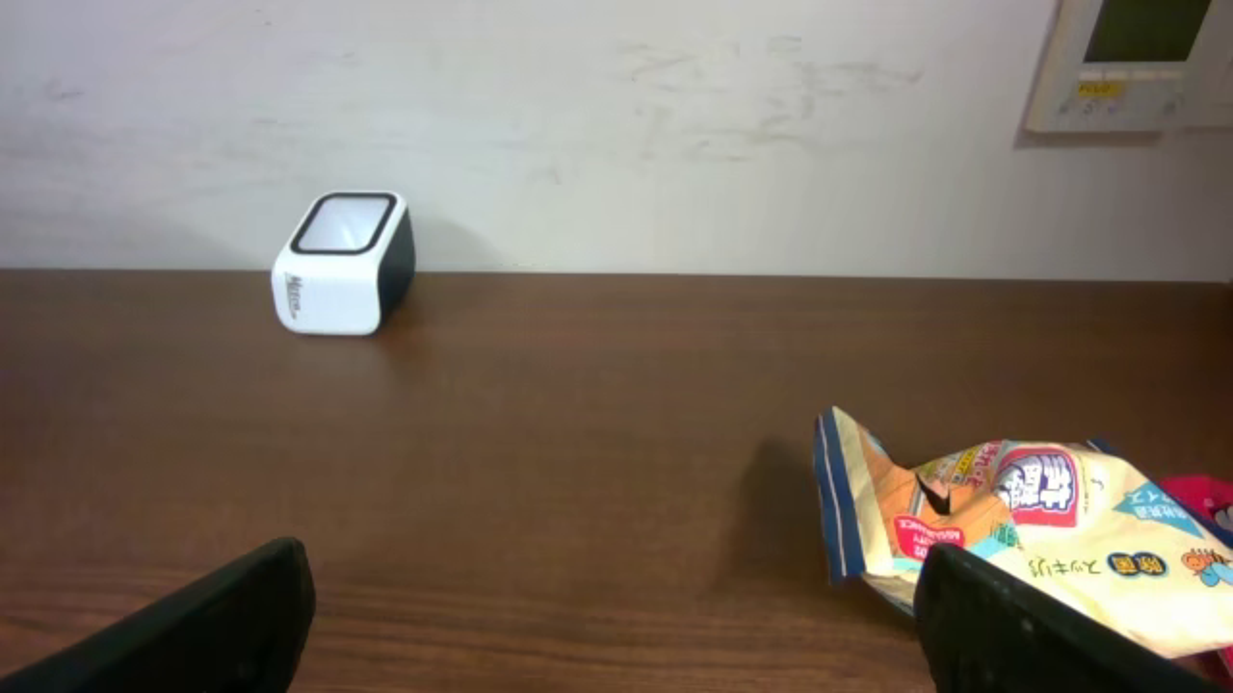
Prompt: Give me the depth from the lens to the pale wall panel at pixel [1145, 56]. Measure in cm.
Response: The depth is 52.0 cm.

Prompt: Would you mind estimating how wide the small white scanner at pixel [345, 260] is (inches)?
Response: Maybe 4.8 in.

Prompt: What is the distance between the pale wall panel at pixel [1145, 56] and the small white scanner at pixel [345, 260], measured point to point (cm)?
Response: About 68.5 cm.

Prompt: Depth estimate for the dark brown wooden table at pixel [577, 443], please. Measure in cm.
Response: 39.7 cm or so.

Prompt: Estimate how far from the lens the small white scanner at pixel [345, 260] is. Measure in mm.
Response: Close to 503 mm.

